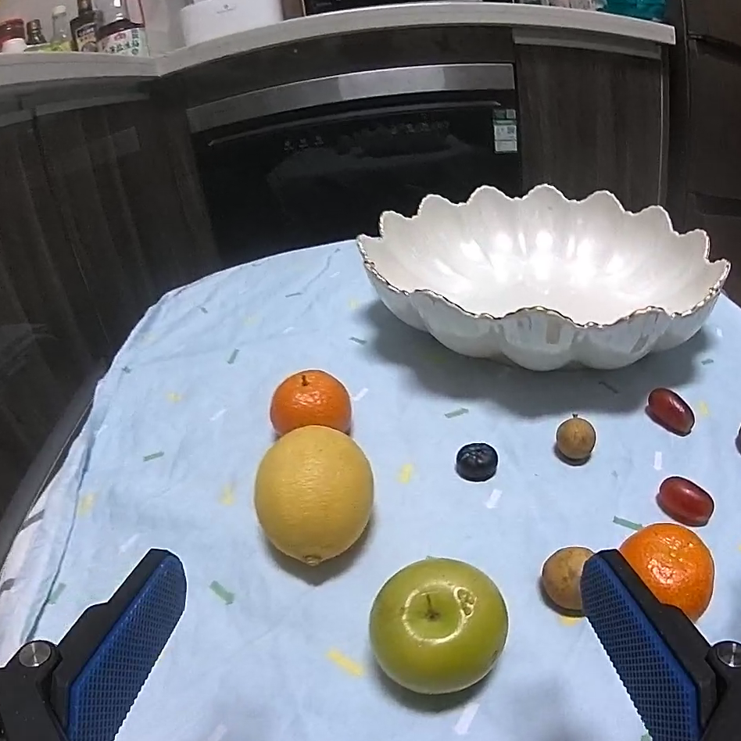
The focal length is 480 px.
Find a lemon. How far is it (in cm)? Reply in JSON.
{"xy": [312, 486], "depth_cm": 18.8}
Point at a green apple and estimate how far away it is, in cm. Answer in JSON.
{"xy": [438, 617], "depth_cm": 14.2}
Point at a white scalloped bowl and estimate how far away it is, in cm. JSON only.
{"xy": [542, 281], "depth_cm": 41.1}
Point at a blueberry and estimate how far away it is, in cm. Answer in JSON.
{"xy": [477, 458], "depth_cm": 23.9}
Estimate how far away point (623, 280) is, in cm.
38.2
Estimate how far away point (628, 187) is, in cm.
80.8
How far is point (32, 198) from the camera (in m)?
0.366
